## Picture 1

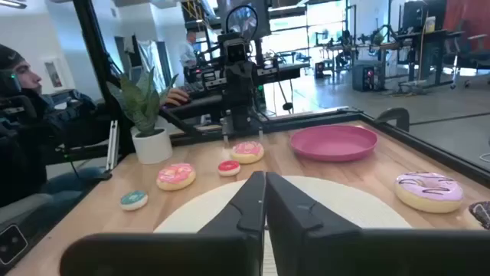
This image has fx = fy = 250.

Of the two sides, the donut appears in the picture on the right.
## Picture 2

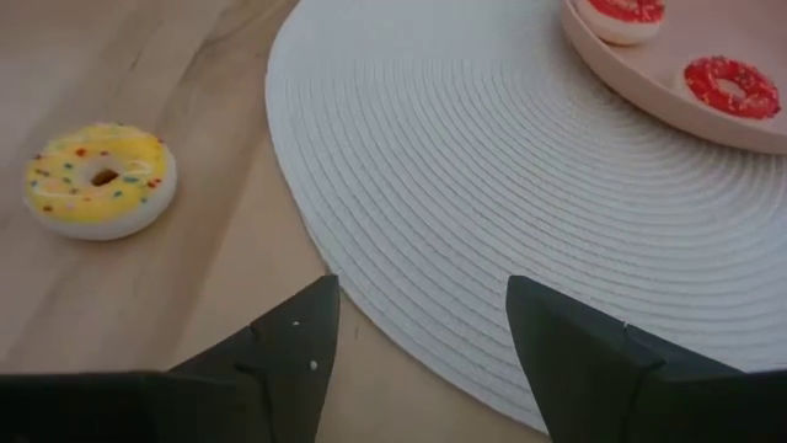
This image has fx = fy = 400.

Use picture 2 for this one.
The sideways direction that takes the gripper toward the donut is left.
